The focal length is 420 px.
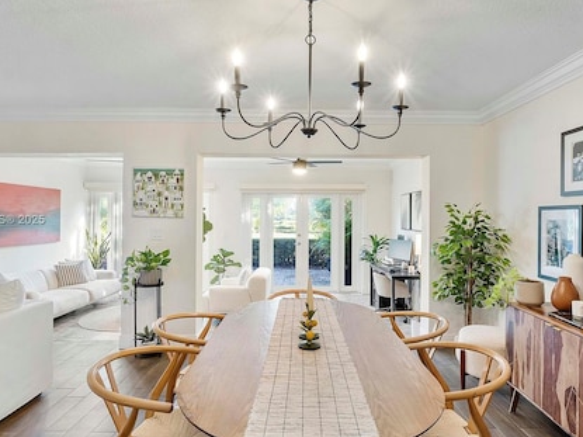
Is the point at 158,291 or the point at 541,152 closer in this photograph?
the point at 541,152

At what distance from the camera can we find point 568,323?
2.35 metres

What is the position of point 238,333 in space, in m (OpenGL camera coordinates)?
(-0.28, -0.61, -2.24)

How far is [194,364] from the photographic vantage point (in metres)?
1.79

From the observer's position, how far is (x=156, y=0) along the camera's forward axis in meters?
2.15

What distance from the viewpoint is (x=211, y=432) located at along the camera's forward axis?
1.23 m

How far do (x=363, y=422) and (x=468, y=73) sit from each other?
2.75 m

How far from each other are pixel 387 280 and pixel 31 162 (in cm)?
553

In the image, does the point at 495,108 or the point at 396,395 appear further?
the point at 495,108

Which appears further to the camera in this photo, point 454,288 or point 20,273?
point 20,273

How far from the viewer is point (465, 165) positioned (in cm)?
427

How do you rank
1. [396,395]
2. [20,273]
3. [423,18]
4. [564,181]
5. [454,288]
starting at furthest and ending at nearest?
[20,273], [454,288], [564,181], [423,18], [396,395]

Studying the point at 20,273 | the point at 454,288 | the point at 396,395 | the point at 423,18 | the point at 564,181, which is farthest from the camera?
the point at 20,273

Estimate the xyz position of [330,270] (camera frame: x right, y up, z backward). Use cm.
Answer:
(76, -98, -779)

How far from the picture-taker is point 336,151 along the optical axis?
14.2ft

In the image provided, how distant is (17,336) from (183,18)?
7.84 ft

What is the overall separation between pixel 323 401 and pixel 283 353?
0.51 metres

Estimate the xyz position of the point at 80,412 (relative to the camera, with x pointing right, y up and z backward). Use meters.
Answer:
(-1.47, -1.37, -3.02)

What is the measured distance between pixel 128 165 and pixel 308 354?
3284 mm

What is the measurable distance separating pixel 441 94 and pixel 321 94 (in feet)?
3.50

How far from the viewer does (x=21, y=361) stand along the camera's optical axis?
3021 mm

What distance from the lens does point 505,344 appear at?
3012mm

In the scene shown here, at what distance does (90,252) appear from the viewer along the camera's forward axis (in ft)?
25.2
